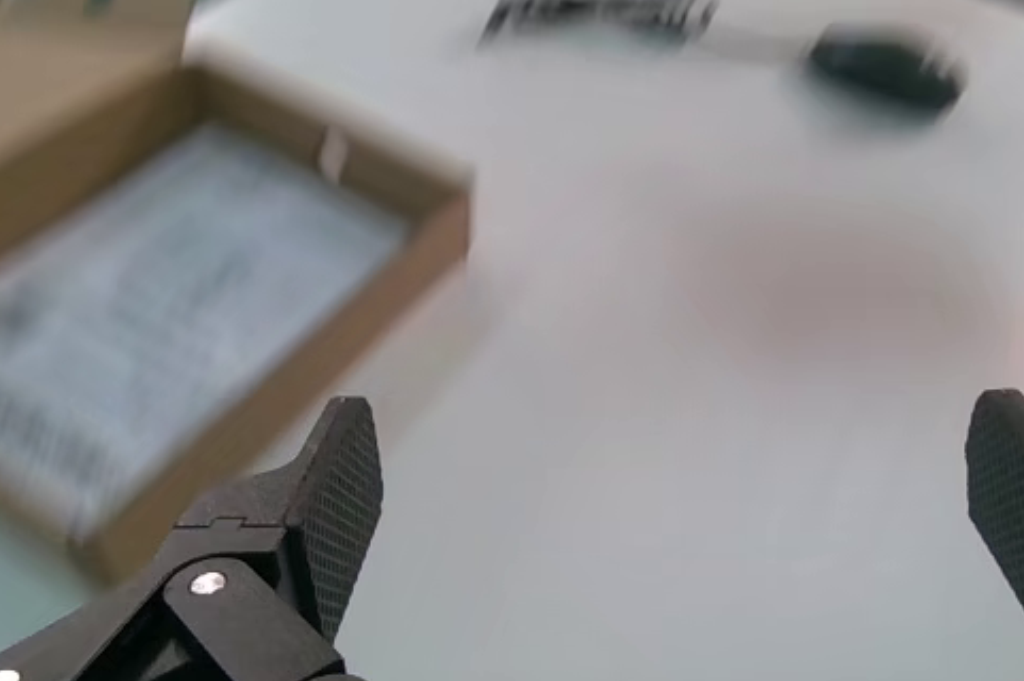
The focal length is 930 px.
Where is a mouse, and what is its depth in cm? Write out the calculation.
Pixel: (878, 64)
Edges: (814, 46), (962, 86)
Size in pixels = sqrt((962 - 814)**2 + (86 - 46)**2) = 153 px
Physical size ~ 10.3 cm
Distance from the camera = focal length * physical size / size in pixels = 930 * 10.3 / 153 = 62.6 cm
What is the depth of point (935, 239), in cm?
55.4
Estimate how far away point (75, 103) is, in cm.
45.7
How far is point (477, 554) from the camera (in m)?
0.381
